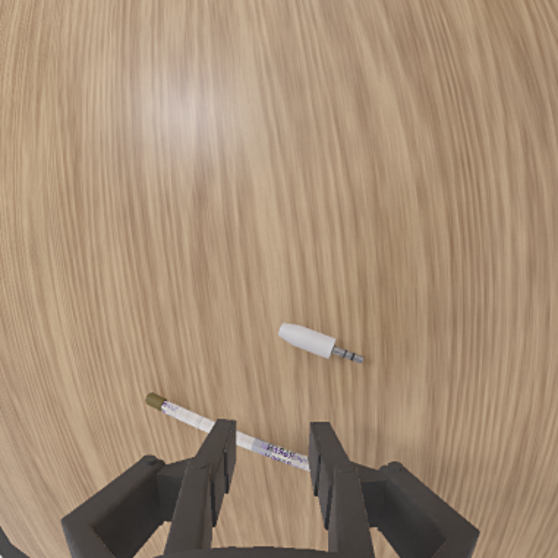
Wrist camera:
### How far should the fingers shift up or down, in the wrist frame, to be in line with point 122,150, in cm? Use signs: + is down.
-13.5

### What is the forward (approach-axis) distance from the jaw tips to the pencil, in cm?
3.1

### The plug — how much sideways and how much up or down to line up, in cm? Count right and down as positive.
[+1.8, -4.0]

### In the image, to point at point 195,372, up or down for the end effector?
up

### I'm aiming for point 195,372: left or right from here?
left

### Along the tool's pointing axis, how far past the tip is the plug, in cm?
0.8

